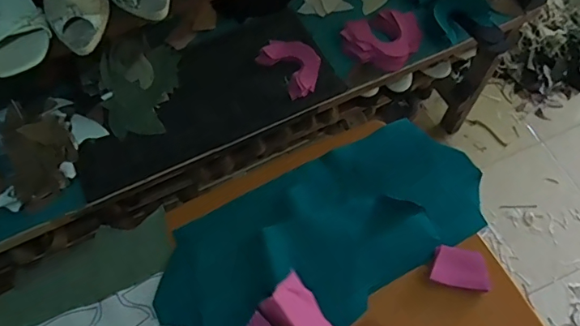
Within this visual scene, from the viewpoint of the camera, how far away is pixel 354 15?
105.6 centimetres

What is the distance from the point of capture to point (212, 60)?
3.401 ft

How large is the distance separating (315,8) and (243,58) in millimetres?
210

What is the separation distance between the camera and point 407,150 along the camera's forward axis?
2.477ft

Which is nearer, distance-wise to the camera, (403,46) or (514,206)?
(403,46)

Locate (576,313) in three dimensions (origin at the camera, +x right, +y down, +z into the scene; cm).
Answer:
(80.7, 42.4, 134.1)

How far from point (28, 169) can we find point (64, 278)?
0.858ft

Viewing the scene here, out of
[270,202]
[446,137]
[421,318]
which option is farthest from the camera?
[446,137]

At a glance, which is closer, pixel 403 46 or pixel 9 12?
pixel 9 12

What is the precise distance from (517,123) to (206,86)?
3.645ft

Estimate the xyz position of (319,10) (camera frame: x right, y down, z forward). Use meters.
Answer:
(0.068, -0.349, 1.087)

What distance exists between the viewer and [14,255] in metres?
0.99

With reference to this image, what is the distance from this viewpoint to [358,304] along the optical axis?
2.170ft

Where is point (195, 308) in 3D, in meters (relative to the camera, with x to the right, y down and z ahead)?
(-0.130, 0.201, 0.658)

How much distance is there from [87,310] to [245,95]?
56.9cm

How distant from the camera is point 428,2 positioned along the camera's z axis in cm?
108.0

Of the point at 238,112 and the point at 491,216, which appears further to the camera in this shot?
the point at 491,216

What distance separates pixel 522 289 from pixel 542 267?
0.308 ft

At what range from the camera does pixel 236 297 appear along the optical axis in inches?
25.93

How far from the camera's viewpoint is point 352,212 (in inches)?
28.18

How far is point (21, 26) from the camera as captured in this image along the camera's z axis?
0.68 meters

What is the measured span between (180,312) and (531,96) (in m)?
1.49

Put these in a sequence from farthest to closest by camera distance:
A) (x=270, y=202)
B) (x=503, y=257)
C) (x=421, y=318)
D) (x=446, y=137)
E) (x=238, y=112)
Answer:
(x=446, y=137), (x=503, y=257), (x=238, y=112), (x=270, y=202), (x=421, y=318)
